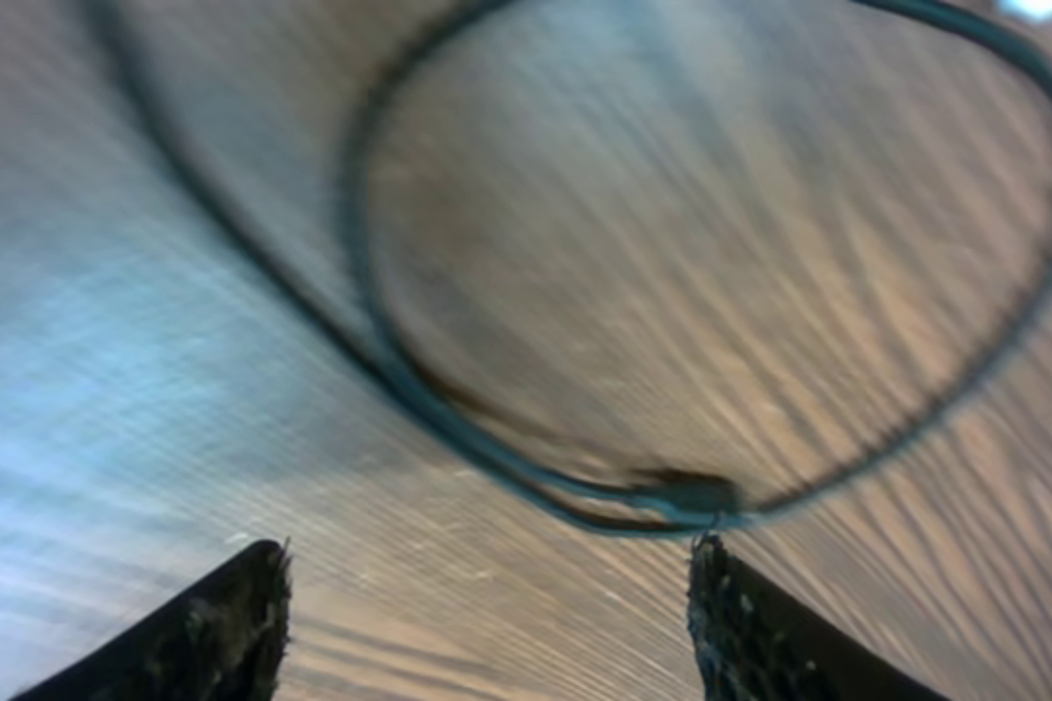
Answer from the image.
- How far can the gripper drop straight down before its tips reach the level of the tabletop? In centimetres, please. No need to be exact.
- 6 cm
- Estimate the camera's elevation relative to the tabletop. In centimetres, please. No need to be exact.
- 13 cm
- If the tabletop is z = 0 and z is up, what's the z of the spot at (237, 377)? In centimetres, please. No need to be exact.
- 0 cm
